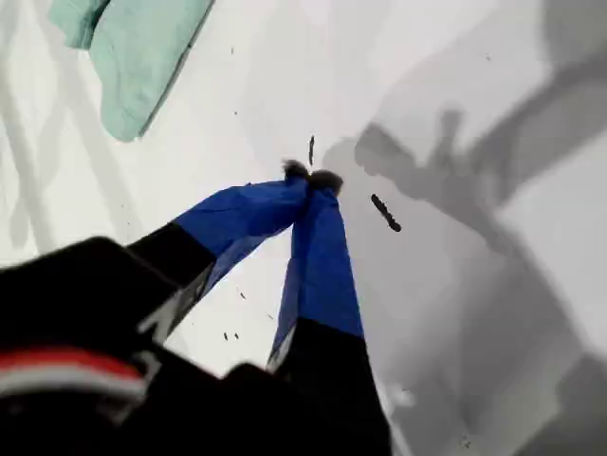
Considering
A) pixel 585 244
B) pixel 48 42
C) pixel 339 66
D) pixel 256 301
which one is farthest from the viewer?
pixel 48 42

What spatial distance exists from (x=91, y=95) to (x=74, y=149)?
6.0 centimetres

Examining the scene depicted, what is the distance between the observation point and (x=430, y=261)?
16.3cm

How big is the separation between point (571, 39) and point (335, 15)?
0.081 metres

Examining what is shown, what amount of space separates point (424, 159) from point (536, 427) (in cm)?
9.3

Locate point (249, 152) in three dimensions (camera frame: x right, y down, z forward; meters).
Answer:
(-0.024, -0.035, 0.217)

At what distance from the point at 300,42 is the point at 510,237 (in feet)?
0.358

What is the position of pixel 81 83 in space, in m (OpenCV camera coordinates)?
(-0.165, -0.109, 0.352)

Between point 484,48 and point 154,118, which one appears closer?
point 484,48

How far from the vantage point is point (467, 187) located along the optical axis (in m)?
0.150

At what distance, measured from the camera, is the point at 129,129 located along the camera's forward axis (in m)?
0.292

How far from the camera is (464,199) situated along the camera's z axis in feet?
0.496

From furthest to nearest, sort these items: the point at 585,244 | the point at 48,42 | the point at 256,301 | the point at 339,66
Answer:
the point at 48,42, the point at 256,301, the point at 339,66, the point at 585,244

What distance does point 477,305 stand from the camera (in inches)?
6.08

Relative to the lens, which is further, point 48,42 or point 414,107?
point 48,42

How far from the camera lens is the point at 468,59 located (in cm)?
14.3

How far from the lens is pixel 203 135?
242mm

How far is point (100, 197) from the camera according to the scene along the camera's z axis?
1.160ft

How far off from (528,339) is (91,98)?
0.322 metres

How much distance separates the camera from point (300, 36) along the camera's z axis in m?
0.186

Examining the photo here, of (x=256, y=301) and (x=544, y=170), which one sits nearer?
(x=544, y=170)

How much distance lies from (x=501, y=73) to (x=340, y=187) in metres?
0.070

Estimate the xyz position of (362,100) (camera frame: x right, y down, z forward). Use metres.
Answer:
(0.023, -0.047, 0.170)
